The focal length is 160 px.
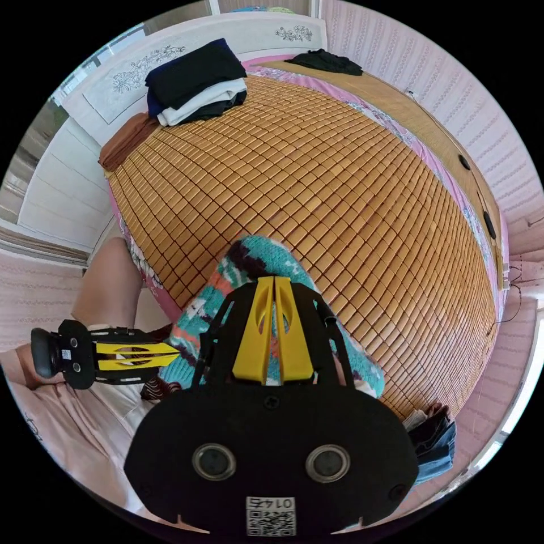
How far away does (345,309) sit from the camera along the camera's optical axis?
0.961 ft

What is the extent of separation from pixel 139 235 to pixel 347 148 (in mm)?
614

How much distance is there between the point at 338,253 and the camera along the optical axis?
30.7 cm

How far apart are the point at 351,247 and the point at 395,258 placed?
0.392 ft

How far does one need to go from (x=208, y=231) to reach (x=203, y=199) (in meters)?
0.085

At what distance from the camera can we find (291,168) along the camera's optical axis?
0.328 metres

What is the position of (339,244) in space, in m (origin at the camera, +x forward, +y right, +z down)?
(0.309, 0.137, -0.067)

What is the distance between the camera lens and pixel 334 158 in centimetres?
33.0

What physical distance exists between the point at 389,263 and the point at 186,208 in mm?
485

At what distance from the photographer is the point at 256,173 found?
1.070 ft

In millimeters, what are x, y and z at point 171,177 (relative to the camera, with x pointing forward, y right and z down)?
(330, -278, -272)

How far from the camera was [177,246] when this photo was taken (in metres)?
0.310

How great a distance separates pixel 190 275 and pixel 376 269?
0.395 metres

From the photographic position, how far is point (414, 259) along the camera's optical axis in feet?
0.974

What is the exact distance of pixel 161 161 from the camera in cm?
33.9

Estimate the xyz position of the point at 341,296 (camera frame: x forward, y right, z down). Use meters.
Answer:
(0.296, 0.137, 0.040)

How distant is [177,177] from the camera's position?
0.329 metres

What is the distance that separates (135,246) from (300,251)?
416 millimetres
